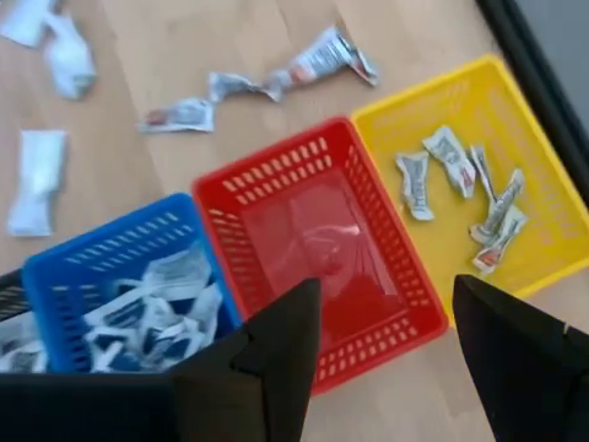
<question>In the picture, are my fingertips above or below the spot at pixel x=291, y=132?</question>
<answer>Below</answer>
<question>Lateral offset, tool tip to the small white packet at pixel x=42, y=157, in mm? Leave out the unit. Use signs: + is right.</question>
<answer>-252</answer>
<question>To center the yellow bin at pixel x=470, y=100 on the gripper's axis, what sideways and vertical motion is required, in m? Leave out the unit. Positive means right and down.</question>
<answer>(0.081, -0.038)</answer>
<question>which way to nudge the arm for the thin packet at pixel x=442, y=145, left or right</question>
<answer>right</answer>
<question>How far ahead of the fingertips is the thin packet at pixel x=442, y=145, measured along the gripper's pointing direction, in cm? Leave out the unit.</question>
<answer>21.4</answer>
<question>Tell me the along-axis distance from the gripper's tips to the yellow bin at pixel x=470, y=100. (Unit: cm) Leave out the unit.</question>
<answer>21.5</answer>
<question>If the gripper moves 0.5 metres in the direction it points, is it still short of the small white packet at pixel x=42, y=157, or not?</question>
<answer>No</answer>
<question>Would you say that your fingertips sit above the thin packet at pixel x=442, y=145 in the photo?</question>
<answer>No</answer>
